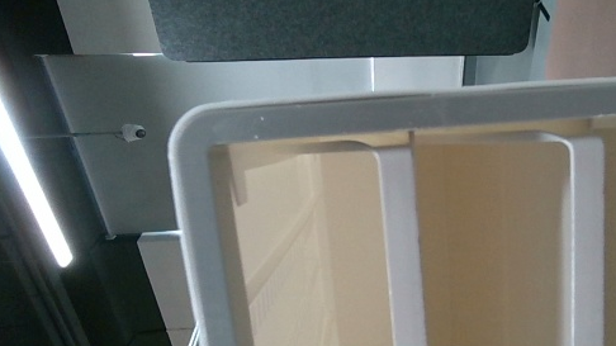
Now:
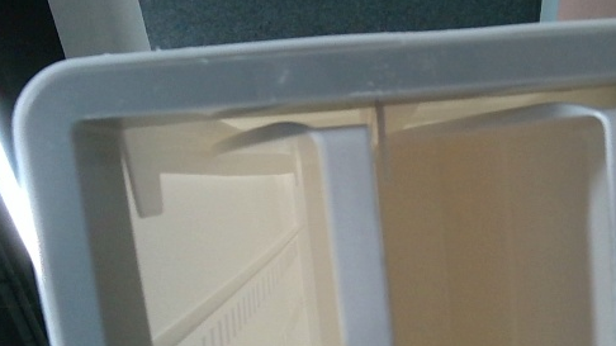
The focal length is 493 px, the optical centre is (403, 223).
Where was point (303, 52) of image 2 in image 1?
[366, 101]
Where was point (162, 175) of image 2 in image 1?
[246, 171]
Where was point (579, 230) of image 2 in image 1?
[553, 219]
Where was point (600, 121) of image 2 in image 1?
[567, 146]
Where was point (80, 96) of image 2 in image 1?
[214, 129]
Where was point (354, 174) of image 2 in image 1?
[396, 182]
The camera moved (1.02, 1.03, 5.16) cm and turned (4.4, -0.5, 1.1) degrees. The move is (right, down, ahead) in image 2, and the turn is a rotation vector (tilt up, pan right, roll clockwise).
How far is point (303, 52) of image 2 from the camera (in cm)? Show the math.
In image 1: (366, 101)
Lens distortion: small
Without the rotation = (366, 101) rotated by (-4.4, 0.5, -1.1) degrees = (369, 141)
Disparity in y = 141 - 52 = 89 px
Pixels from centre = 141 - 223 = -82 px
Depth = (focal length * move down - pixels from centre * move ahead) / disparity = (493 * 1.03 - (-82) * 5.16) / 89 = (507.79 - (-423.12)) / 89 = 930.91 / 89 = 10.5 cm
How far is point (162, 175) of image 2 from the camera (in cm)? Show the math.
In image 1: (246, 171)
Lens distortion: small
Without the rotation = (246, 171) rotated by (-4.4, 0.5, -1.1) degrees = (251, 212)
Disparity in x = 251 - 162 = 89 px
Pixels from centre = 251 - 403 = -152 px
Depth = (focal length * move right - pixels from centre * move ahead) / disparity = (493 * 1.02 - (-152) * 5.16) / 89 = (502.86 - (-784.32)) / 89 = 1287.18 / 89 = 14.5 cm
